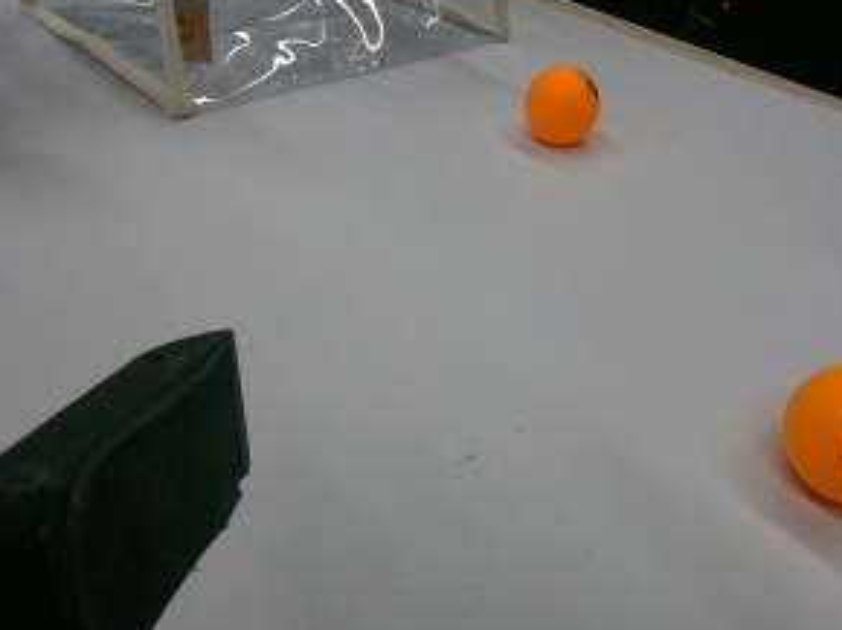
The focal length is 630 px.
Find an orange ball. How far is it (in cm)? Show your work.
Pixel: (823, 405)
Opposite edges: (822, 368), (833, 498)
Size in the image = √((833 − 822)² + (498 − 368)²) = 130 px
True size ≈ 3.6 cm
Depth = focal length × true size / size in the image = 630 × 3.6 / 130 = 17.4 cm
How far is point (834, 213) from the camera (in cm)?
31.4
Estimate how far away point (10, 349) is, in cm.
19.7
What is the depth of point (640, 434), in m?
0.196
